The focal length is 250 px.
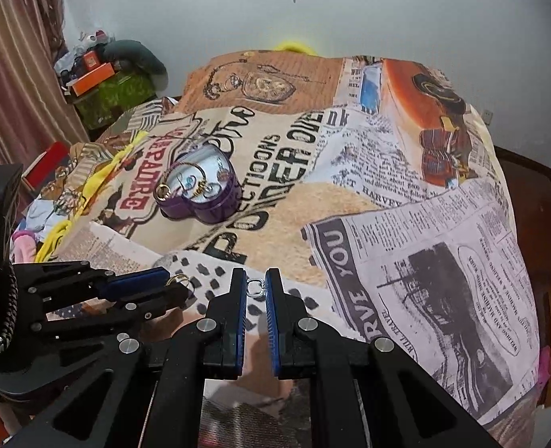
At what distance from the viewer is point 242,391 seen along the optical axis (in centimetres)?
11.8

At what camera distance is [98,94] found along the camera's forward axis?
1.07 meters

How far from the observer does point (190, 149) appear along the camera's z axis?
1.095ft

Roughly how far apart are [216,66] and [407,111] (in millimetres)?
486

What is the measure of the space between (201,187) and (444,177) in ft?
0.99

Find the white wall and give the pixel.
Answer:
(379, 3)

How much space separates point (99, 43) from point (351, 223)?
5.668 feet

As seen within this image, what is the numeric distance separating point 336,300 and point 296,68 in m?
0.64

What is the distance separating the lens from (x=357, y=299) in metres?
0.17

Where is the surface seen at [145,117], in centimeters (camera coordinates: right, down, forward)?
(-55.9, -46.6, 89.5)

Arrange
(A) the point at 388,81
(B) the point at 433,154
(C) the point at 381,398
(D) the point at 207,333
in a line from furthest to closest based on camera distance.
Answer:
(A) the point at 388,81 → (B) the point at 433,154 → (D) the point at 207,333 → (C) the point at 381,398

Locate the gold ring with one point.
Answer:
(179, 280)

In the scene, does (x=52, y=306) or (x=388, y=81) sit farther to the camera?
(x=388, y=81)

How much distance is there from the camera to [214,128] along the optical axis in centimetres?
40.3

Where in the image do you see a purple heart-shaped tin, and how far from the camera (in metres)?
(215, 211), 0.252 metres

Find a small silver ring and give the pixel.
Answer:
(255, 286)

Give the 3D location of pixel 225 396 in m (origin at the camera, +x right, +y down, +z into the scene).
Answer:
(-0.026, 0.100, 0.115)

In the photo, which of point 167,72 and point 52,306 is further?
point 167,72

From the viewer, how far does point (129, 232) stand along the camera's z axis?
26.3 centimetres

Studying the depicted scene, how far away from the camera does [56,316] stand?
184 mm

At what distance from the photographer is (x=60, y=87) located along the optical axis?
1.02 meters
